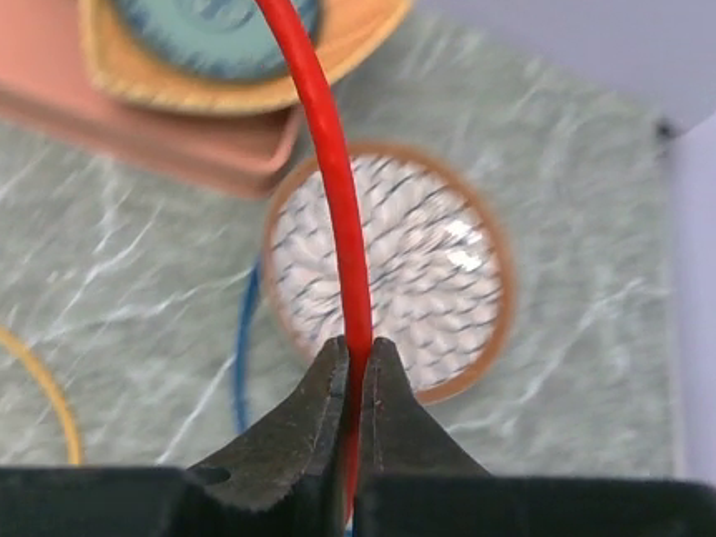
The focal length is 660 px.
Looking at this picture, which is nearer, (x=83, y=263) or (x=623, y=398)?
(x=83, y=263)

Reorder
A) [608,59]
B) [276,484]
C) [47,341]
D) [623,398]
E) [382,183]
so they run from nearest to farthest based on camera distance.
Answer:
[276,484] → [47,341] → [382,183] → [623,398] → [608,59]

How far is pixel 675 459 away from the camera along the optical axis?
1.863ft

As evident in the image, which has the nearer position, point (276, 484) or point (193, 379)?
point (276, 484)

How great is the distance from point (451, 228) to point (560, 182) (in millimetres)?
158

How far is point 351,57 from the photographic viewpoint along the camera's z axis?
1.518 feet

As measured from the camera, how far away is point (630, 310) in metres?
0.604

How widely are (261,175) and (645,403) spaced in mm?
391

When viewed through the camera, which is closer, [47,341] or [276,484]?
[276,484]

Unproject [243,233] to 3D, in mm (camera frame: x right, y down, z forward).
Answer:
(-84, -26, 486)

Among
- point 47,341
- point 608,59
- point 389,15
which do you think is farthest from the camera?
point 608,59

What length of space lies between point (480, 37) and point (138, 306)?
1.386 feet

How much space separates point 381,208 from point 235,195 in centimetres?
11.5

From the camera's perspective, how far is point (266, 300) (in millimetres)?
476

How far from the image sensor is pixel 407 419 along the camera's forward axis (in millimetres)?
96

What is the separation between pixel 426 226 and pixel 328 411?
442 mm

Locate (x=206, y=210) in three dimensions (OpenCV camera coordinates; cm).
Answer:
(-11.0, -4.2, 48.2)

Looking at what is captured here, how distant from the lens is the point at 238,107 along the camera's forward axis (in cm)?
42.9

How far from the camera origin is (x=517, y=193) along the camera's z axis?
59.8cm

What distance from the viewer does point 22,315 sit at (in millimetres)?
414

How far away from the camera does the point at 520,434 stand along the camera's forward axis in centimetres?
51.8

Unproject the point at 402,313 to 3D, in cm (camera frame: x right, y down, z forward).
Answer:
(3.5, 3.5, 50.4)

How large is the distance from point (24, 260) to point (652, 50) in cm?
57.8
